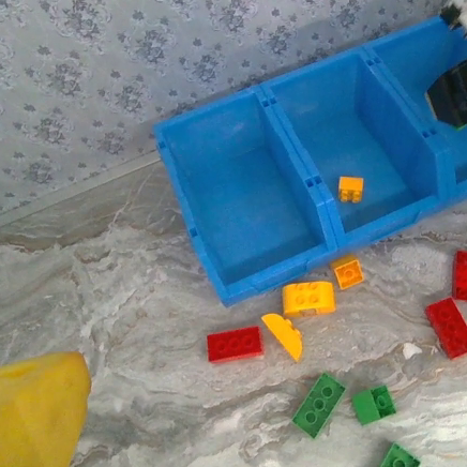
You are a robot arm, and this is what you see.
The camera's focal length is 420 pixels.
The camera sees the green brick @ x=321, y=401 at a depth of 462 mm.
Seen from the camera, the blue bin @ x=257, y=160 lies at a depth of 635 mm.
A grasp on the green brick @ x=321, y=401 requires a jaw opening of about 32 mm.
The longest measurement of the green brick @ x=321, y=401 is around 62 mm.
